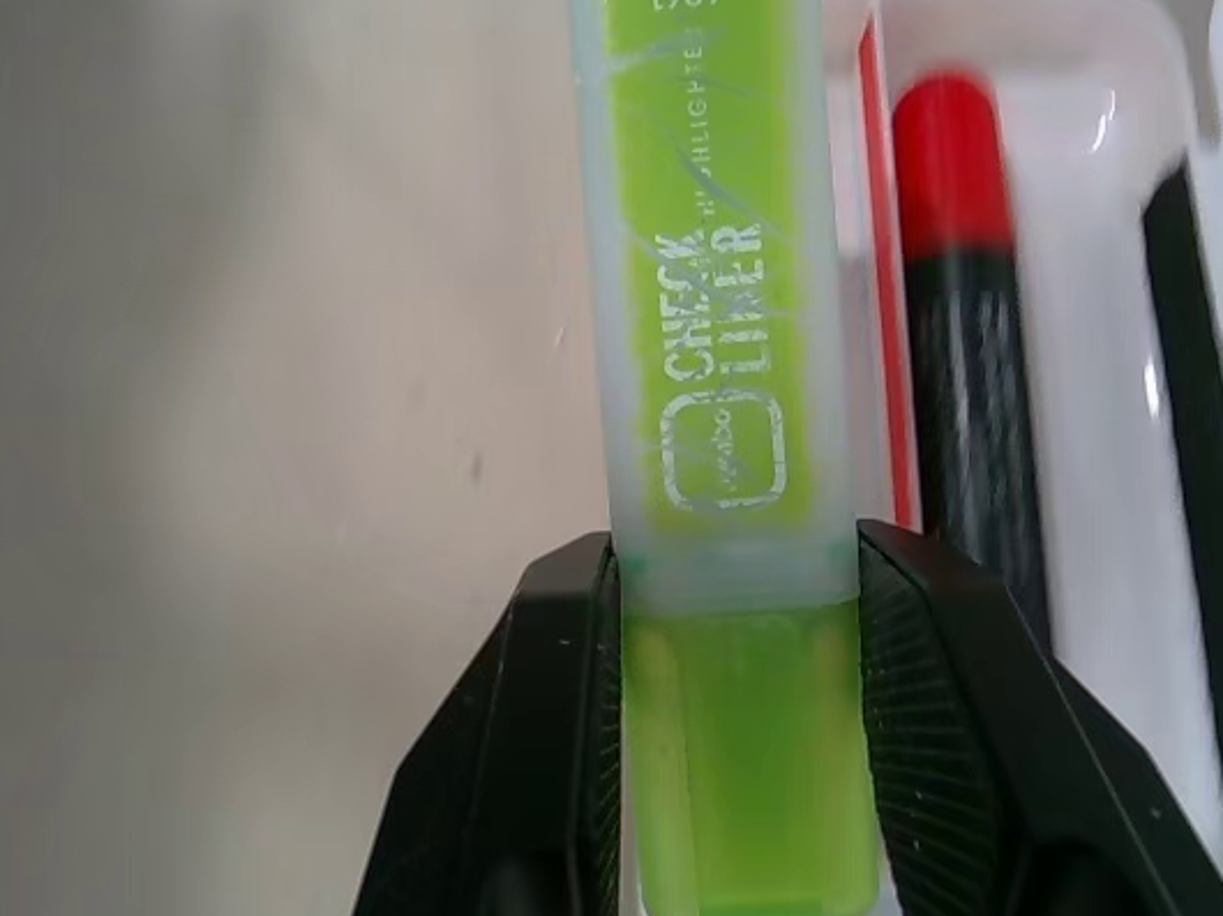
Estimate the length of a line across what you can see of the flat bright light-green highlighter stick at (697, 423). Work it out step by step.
Physical size ≈ 2.3 cm
Edge pixels: (605, 430), (846, 412)
Apparent size = √((846 - 605)² + (430 - 412)²) = 242 px
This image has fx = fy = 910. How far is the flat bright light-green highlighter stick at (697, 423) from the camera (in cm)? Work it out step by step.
Depth = focal length × physical size / apparent size = 910 × 2.3 / 242 = 8.6 cm
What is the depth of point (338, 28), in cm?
15.6
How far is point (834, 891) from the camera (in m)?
0.094
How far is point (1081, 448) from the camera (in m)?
0.135
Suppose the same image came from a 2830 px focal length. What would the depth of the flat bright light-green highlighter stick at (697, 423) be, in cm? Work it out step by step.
Depth = focal length × physical size / apparent size = 2830 × 2.3 / 242 = 26.9 cm
